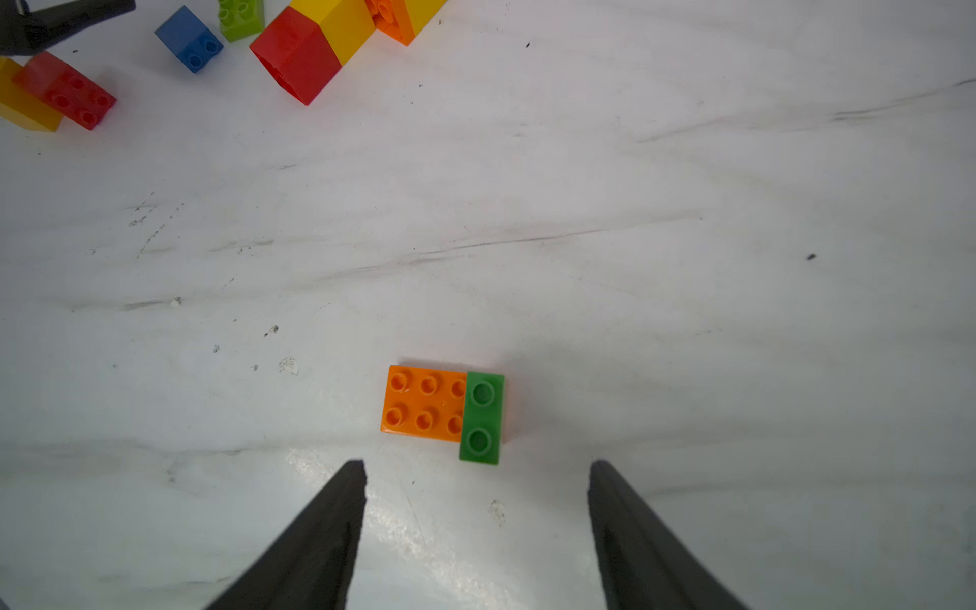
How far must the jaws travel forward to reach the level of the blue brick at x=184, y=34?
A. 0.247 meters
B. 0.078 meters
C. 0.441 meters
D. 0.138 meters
A

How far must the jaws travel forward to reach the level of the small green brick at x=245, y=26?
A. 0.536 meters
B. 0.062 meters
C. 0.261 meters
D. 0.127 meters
C

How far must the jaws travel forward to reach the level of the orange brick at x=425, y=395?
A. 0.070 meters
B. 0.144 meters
A

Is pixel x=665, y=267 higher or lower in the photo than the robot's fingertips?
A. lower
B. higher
B

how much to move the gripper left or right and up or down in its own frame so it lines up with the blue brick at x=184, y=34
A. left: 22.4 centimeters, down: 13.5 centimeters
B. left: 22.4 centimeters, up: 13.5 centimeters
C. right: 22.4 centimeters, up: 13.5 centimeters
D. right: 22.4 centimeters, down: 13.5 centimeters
B

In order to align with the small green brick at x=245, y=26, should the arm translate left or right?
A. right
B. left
B

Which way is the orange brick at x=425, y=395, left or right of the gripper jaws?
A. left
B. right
A

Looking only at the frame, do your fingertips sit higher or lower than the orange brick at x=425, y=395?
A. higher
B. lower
B

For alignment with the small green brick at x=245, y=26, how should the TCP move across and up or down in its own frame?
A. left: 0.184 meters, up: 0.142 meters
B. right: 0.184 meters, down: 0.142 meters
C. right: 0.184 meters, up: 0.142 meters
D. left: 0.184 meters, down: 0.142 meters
A

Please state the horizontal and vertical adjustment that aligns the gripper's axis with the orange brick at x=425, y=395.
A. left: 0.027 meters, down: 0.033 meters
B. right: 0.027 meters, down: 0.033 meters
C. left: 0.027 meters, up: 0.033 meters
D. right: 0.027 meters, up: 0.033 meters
A

